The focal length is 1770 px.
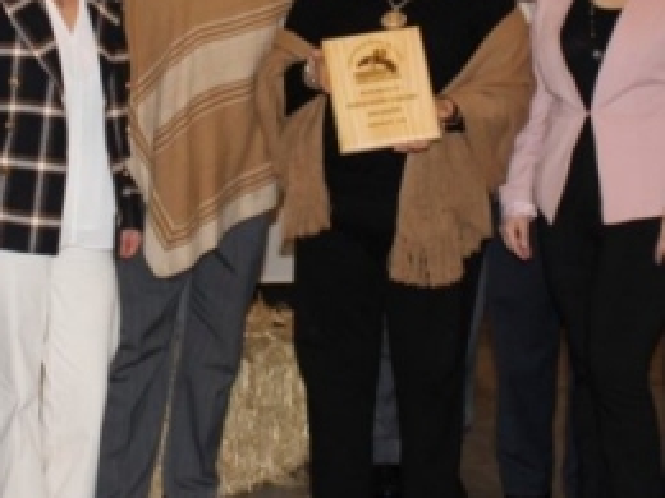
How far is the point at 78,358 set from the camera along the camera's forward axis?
12.5 ft

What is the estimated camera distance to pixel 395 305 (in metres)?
3.92

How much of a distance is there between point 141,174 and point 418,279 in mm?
678

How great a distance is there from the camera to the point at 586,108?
379 centimetres

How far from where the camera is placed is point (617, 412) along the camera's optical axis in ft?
12.7

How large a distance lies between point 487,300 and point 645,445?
65 centimetres

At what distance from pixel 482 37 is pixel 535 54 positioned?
0.14 metres

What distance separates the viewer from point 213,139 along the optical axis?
400 cm

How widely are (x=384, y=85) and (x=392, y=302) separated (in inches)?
20.7

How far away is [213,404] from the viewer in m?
4.26

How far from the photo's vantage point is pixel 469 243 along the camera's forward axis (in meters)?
3.86

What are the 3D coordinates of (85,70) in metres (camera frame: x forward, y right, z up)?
(3.76, -0.53, 0.38)

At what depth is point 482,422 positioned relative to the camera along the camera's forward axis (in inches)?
224

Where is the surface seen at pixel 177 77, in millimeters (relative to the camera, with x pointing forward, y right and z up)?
(3964, -349, 387)

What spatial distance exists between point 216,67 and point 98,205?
444mm

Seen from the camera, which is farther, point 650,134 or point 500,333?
point 500,333

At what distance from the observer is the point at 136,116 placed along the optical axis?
13.1 ft

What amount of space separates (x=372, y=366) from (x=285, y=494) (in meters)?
0.94

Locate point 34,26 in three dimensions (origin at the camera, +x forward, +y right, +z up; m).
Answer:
(3.67, -0.62, 0.47)
